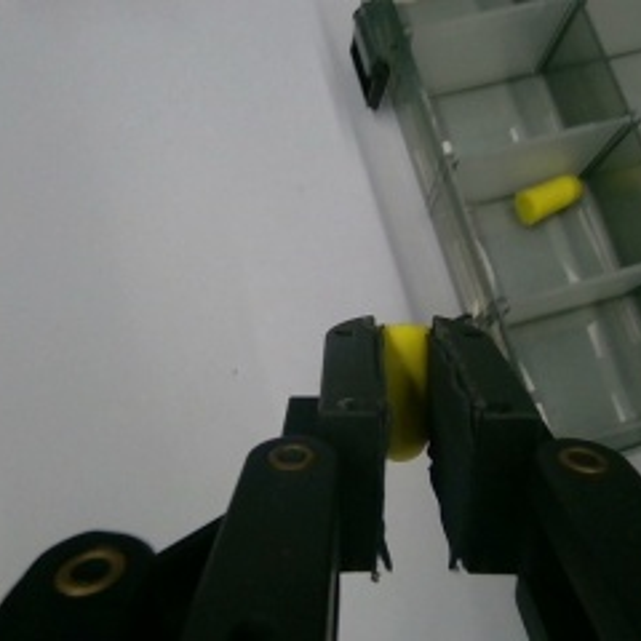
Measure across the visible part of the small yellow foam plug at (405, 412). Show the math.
Actual span ≈ 2.0 cm
Edges: (405, 327), (405, 460)
Apparent span = 460 - 327 = 133 px
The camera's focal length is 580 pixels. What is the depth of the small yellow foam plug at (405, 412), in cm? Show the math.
Depth = focal length * actual span / apparent span = 580 * 2.0 / 133 = 8.7 cm
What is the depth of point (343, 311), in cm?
21.2
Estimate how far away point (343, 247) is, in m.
0.218
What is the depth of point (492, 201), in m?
0.222
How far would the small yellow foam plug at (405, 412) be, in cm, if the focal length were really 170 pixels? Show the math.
Depth = focal length * actual span / apparent span = 170 * 2.0 / 133 = 2.6 cm
